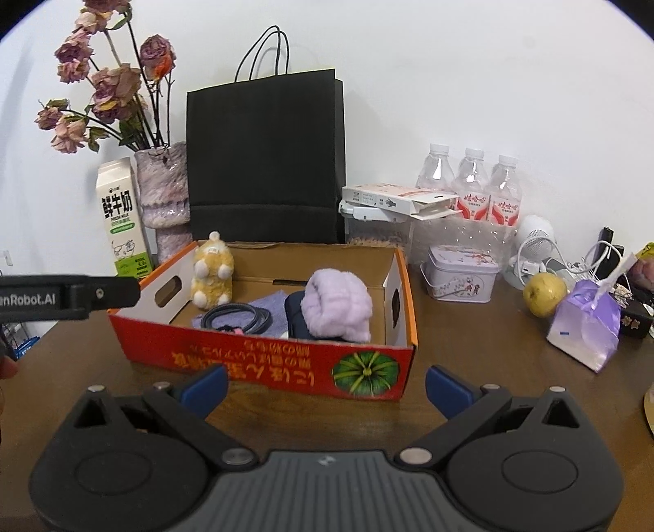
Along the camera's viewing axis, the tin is 41.1 cm out.
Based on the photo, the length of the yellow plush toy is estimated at 10.3 cm.
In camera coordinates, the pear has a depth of 35.6 cm.
